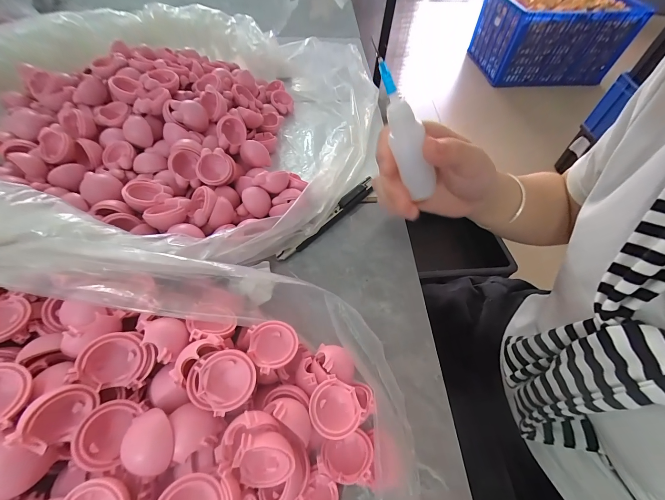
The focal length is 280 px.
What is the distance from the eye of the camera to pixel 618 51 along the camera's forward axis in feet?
6.174

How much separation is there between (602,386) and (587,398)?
0.015 meters

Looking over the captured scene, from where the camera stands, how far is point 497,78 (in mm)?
2095

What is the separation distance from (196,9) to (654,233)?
1.852 ft

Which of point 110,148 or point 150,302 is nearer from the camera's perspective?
point 150,302

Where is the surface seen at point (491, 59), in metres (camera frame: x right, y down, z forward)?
(1.214, -1.451, 2.160)

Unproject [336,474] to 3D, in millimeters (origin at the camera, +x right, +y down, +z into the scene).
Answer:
(2, 125, 157)

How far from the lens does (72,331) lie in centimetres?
15.2

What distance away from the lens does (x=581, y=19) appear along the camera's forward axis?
178.2 cm

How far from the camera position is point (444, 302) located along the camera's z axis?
0.394 metres

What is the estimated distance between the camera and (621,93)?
119.7cm

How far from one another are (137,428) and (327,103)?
1.285ft

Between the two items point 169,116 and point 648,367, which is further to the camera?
point 169,116

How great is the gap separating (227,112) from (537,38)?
8.083 ft

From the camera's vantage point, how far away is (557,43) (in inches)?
73.51

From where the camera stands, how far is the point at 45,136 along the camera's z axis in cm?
24.6

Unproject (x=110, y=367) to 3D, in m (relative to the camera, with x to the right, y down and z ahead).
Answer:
(-0.123, 0.065, 0.157)

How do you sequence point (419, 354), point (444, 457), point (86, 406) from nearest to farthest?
point (86, 406), point (444, 457), point (419, 354)

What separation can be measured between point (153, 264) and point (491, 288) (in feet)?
1.327

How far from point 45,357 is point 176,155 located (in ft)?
0.551

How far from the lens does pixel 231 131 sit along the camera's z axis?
0.923 feet

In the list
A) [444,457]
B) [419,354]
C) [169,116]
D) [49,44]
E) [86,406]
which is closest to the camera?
[86,406]
